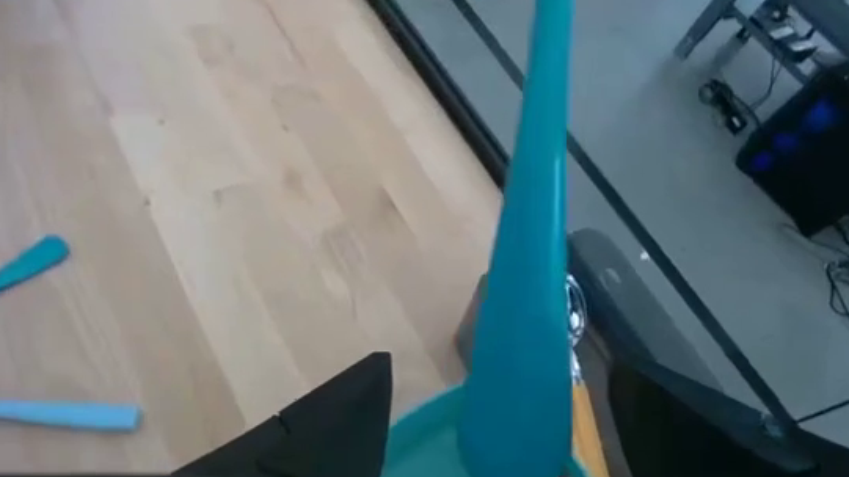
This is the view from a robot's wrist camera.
<question>To center the gripper on the light-blue handle at (47, 251), go left or right? Format: JSON</question>
<answer>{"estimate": "left"}</answer>
<question>What is the separation between the fingertips and the light-blue utensil at (529, 289) in mm? Format: JSON</question>
<answer>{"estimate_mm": 26}</answer>
<question>how far do I still have to push forward to be even with the light-blue handle at (47, 251)
Measure in mm. Format: JSON</question>
<answer>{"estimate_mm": 238}</answer>
